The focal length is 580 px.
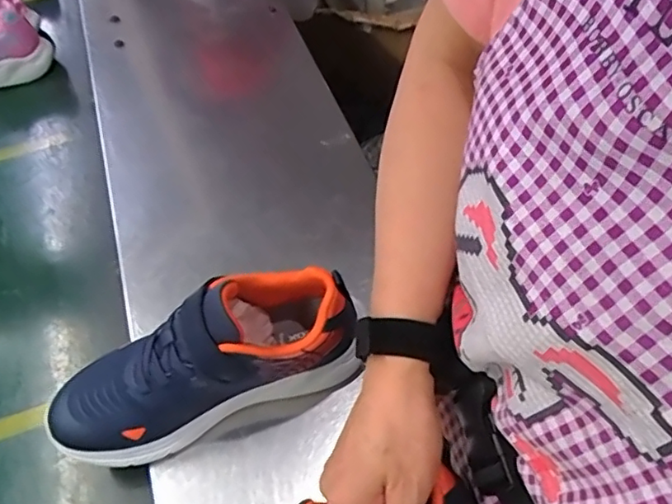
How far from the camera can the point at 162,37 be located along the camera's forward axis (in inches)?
32.63

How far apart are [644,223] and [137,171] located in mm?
561

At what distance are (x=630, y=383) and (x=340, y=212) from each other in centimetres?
42.4

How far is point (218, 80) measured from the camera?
31.21 inches

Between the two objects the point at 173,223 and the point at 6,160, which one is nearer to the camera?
the point at 173,223

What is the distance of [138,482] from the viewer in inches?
18.25

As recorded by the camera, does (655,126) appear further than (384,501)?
No

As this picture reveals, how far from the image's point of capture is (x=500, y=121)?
9.50 inches

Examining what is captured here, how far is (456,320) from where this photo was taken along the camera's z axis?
314mm

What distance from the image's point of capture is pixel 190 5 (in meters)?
0.874

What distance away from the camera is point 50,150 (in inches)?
27.79

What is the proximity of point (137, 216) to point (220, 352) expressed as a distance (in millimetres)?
261

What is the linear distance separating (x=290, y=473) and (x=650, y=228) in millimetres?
335

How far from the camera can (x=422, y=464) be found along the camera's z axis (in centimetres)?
30.2

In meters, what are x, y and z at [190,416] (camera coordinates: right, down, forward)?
(-0.107, 0.122, 0.438)

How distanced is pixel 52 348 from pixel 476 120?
45.2 cm

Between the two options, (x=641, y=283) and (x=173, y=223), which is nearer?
(x=641, y=283)

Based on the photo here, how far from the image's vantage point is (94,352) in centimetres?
55.8

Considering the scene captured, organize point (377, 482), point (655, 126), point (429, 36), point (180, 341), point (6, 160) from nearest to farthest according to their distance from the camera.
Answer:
point (655, 126) → point (377, 482) → point (429, 36) → point (180, 341) → point (6, 160)

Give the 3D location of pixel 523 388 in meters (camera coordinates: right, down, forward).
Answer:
(0.085, 0.062, 0.259)

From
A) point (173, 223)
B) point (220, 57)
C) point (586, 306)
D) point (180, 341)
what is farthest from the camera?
point (220, 57)

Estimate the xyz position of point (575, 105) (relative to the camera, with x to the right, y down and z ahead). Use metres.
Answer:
(0.085, -0.052, 0.199)

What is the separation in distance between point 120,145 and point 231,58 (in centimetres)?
24.6
